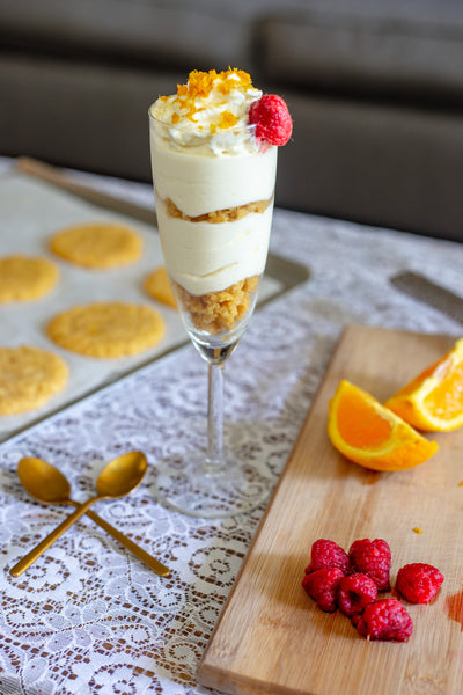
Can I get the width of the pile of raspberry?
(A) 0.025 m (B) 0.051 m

(B)

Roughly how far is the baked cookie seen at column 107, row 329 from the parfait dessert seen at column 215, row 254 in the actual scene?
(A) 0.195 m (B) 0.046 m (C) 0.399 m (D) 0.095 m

(A)

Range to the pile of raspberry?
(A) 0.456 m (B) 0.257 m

(A)

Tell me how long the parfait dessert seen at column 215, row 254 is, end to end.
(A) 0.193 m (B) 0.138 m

(A)

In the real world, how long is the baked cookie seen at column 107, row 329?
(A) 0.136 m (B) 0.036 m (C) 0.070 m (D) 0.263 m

(C)

